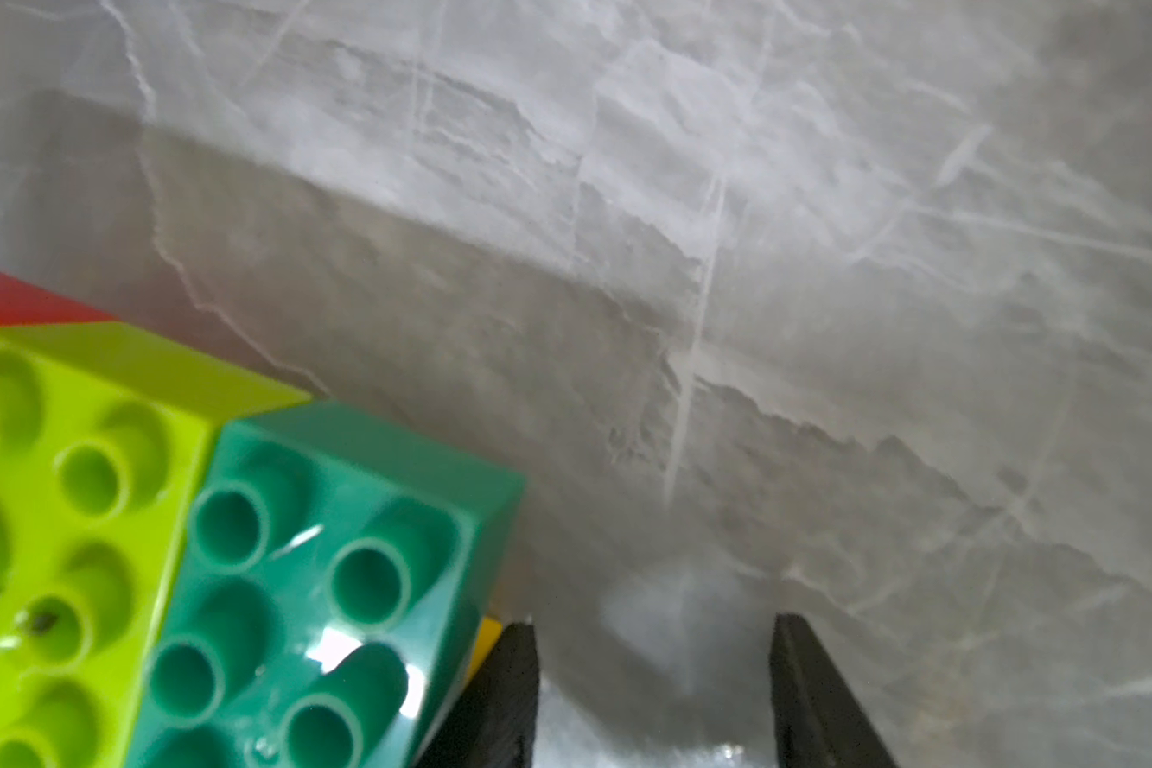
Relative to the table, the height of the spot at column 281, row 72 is 0 mm.
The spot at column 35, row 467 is 37 mm above the table.
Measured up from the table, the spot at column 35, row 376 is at 36 mm.
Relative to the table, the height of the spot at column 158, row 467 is 37 mm.
